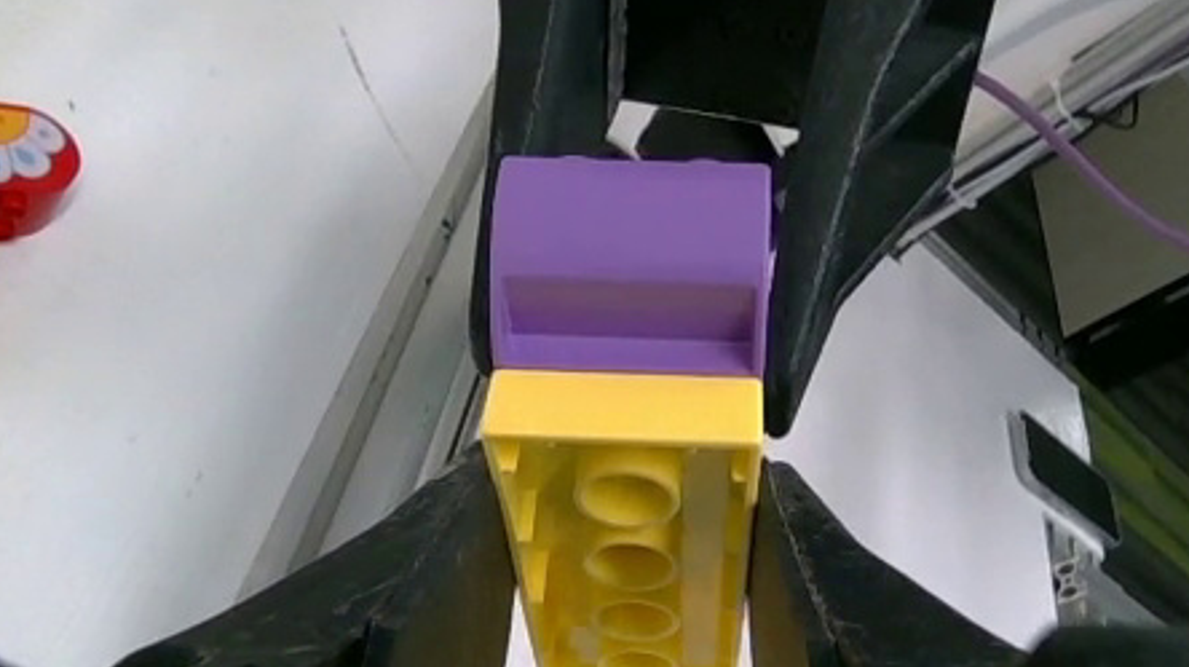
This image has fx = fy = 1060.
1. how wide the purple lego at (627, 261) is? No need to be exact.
It's about 3 cm across.
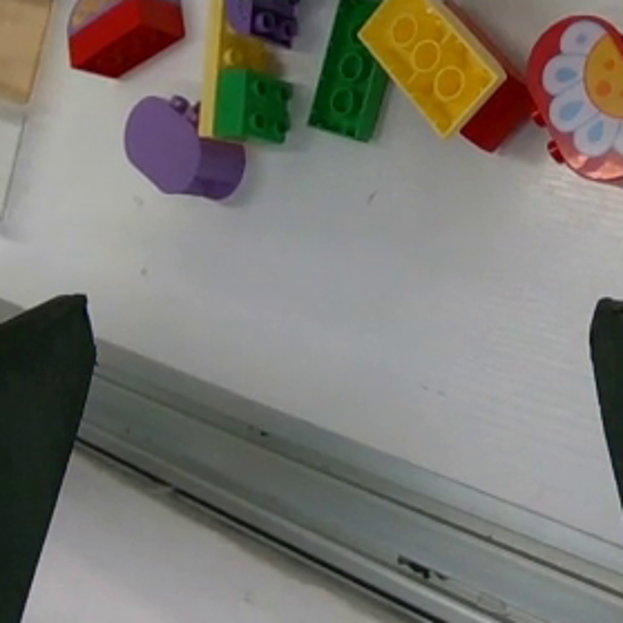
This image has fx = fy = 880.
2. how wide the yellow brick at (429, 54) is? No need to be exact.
It's about 4 cm across.
